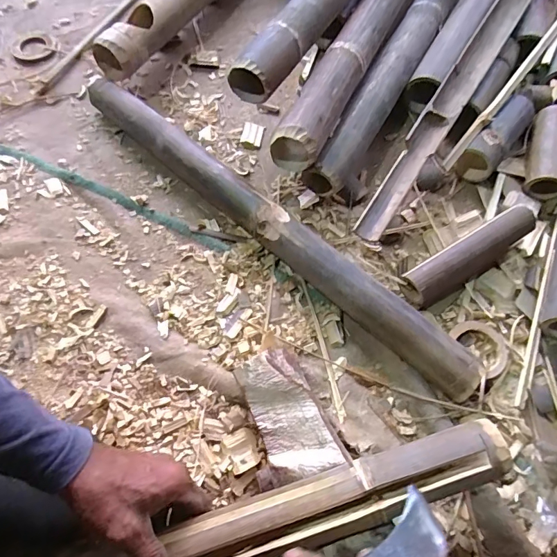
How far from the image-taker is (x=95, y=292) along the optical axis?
21.69 inches

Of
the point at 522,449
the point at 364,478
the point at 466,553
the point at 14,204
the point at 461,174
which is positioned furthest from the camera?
the point at 461,174

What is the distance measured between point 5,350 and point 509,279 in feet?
2.108

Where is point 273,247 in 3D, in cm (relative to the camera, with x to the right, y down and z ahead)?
(-0.7, -4.0, 55.9)

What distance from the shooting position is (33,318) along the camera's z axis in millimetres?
530

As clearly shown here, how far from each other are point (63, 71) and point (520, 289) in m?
0.762

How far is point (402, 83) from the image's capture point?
25.38 inches

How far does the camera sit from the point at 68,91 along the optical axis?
2.222ft

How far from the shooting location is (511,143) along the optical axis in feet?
2.075

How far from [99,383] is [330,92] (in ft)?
1.490

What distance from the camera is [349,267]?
0.510 metres

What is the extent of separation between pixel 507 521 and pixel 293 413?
0.243 metres

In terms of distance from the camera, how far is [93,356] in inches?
20.42

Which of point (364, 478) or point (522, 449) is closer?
point (364, 478)

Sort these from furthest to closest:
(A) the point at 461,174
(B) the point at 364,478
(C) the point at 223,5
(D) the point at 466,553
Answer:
(C) the point at 223,5, (A) the point at 461,174, (D) the point at 466,553, (B) the point at 364,478

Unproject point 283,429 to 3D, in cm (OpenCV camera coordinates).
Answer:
(0.6, 16.0, 46.0)

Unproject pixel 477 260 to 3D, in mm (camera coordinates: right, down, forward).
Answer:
(258, -24, 560)

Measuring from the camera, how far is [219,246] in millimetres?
584

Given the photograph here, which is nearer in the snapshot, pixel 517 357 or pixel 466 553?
pixel 466 553

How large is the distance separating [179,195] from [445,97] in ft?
1.346

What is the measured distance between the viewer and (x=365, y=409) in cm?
50.1
